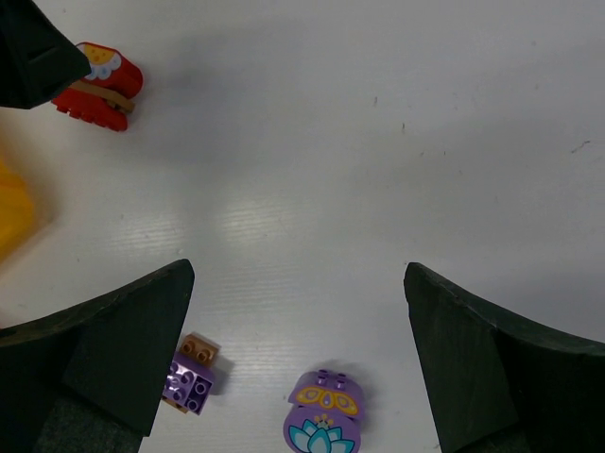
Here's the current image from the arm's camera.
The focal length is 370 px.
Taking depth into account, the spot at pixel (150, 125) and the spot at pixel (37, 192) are fourteen centimetres apart.
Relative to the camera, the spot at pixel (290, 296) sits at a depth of thirty-four centimetres.
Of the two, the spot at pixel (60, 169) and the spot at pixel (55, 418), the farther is the spot at pixel (60, 169).
